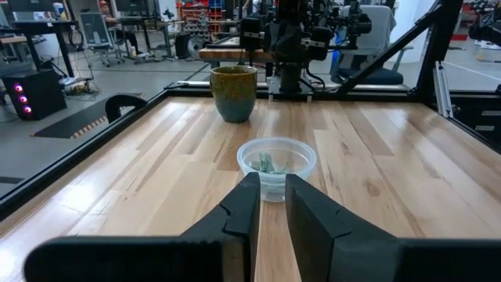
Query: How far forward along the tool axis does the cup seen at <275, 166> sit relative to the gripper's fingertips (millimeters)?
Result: 272
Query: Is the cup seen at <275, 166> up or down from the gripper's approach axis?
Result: down
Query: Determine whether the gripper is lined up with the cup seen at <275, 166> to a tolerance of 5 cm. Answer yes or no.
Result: No.
